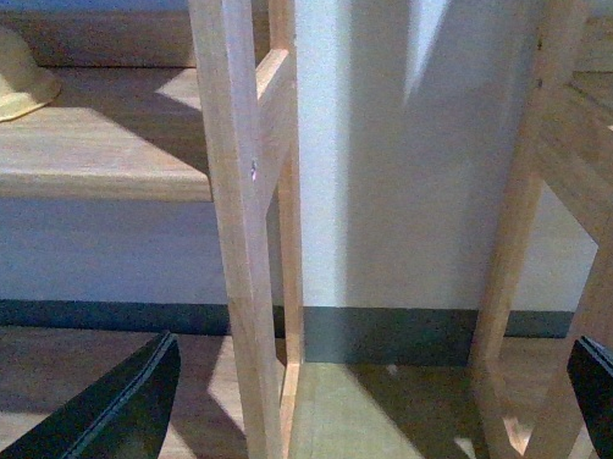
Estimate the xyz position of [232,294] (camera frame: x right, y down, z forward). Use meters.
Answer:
(-0.046, 0.041, 0.309)

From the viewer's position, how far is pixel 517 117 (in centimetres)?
52.9

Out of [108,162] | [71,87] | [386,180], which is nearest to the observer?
[108,162]

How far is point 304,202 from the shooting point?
594 mm

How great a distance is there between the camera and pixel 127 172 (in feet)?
0.955

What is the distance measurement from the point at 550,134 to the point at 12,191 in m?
0.443

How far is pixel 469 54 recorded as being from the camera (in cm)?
50.1

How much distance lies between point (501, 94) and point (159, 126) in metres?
0.360

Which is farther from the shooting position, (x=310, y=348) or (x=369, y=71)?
(x=310, y=348)

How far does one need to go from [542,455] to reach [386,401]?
0.268 m

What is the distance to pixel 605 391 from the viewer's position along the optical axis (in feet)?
0.274

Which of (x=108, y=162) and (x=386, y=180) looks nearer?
(x=108, y=162)

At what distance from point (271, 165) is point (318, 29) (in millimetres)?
210

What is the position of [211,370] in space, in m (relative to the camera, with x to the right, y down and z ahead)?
(-0.131, 0.196, 0.673)

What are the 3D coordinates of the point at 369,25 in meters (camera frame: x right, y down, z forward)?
(0.063, -0.205, 0.494)

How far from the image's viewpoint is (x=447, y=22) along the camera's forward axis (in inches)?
19.19

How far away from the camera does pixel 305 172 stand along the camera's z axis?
0.573 meters

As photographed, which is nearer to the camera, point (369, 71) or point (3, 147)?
point (3, 147)

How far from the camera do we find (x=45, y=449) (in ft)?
0.216

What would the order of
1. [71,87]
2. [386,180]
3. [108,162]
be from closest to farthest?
[108,162], [71,87], [386,180]

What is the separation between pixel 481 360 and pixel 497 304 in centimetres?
10.6

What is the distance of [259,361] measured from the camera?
0.346 m

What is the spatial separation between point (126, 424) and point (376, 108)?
1.626ft
